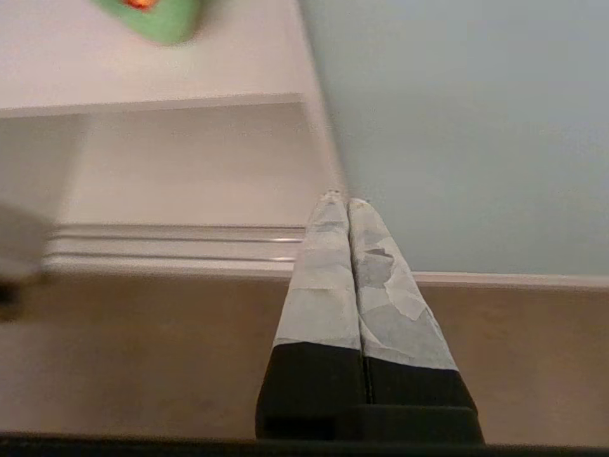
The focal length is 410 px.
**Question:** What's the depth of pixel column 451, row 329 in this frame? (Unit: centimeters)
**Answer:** around 83.8 cm

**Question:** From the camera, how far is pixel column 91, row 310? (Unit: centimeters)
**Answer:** around 98.0 cm

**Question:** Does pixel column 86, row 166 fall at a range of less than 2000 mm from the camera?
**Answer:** yes

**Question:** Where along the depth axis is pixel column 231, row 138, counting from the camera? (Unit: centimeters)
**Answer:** around 97.2 cm

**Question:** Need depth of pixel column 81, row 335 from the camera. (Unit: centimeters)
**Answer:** around 96.4 cm

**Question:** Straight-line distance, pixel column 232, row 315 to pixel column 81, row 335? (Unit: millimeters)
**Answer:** around 373 mm

